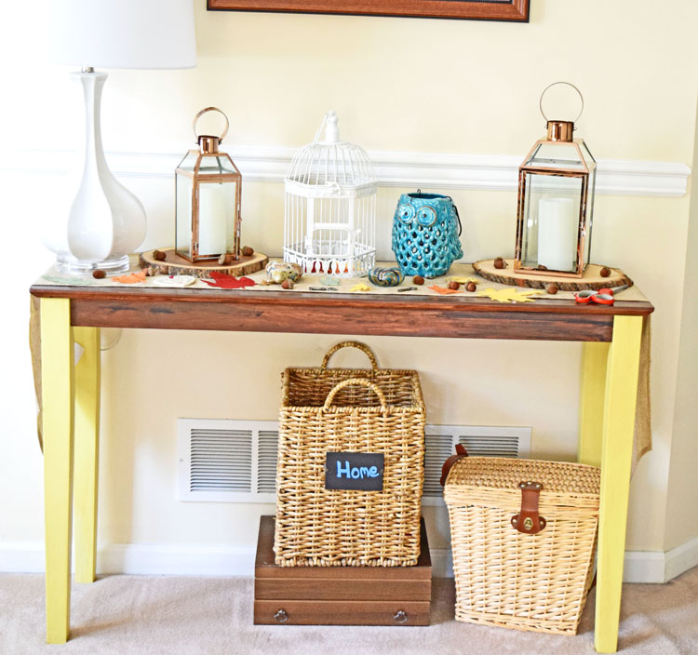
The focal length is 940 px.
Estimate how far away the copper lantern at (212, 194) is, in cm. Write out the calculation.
Opposite edges: (208, 106), (208, 261)
Real span: about 34.3 cm
Apparent span = 261 - 106 = 155 px
Depth = focal length * real span / apparent span = 940 * 34.3 / 155 = 208.0 cm
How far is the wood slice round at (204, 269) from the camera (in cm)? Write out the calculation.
Opposite edges: (139, 260), (266, 265)
Real span: about 27.9 cm
Apparent span = sqrt((266 - 139)^2 + (265 - 260)^2) = 127 px
Depth = focal length * real span / apparent span = 940 * 27.9 / 127 = 206.5 cm
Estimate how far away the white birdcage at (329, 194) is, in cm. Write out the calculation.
Opposite edges: (331, 112), (329, 273)
Real span: about 37.3 cm
Apparent span = sqrt((331 - 329)^2 + (273 - 112)^2) = 161 px
Depth = focal length * real span / apparent span = 940 * 37.3 / 161 = 217.8 cm
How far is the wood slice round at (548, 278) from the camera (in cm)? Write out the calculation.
Opposite edges: (475, 272), (631, 279)
Real span: about 33.7 cm
Apparent span = sqrt((631 - 475)^2 + (279 - 272)^2) = 156 px
Depth = focal length * real span / apparent span = 940 * 33.7 / 156 = 203.1 cm
